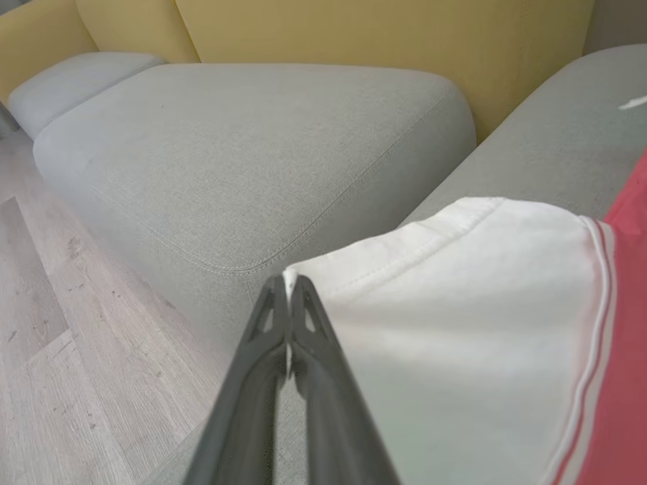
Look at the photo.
**If I'm looking through this camera, how far away is the spot at (272, 80) in mm? Format: JSON**
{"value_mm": 740}

**Camera distance of the spot at (233, 5) in mm? Format: JSON**
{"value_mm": 966}

**How much farther than the spot at (142, 363) is the spot at (1, 27) from the camera in mm? Format: JSON**
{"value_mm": 952}

**From this vantage point, how far off is the spot at (149, 418) in mm? Format: JSON**
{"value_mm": 639}

**From where this photo was taken, how far away is the spot at (159, 392) in mm? Format: JSON**
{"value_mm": 677}

